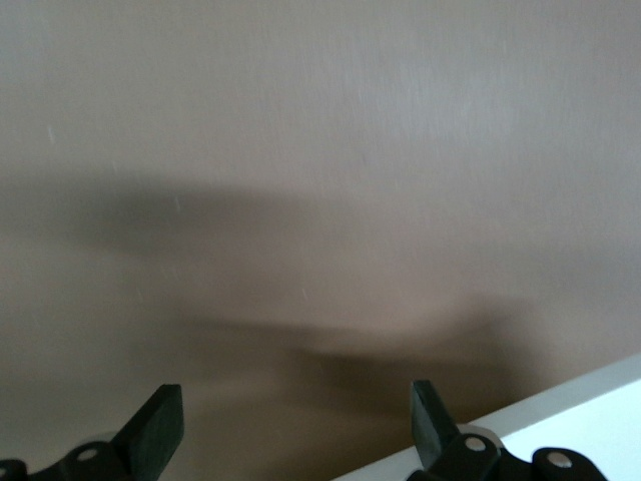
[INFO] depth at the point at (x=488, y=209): 20 centimetres
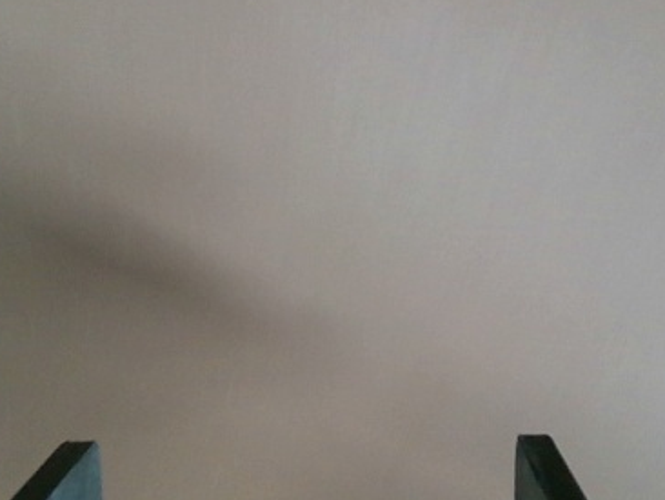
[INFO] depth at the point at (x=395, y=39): 29 centimetres
